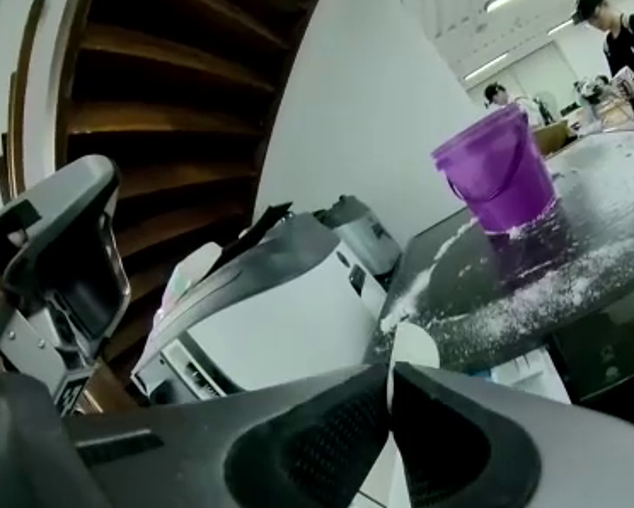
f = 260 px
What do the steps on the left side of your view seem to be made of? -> They look like they are made of wood.
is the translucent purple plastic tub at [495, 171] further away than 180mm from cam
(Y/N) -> Y
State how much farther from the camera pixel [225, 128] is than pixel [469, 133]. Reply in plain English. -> Along the optical axis, pixel [225, 128] is offset behind pixel [469, 133] by 1119mm.
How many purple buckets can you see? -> Just one.
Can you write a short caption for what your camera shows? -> A robot's gripper in front of a dark table dusted with white powder, with a purple bucket on top and people in the background.
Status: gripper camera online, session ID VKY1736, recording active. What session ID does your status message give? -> The session ID is VKY1736.
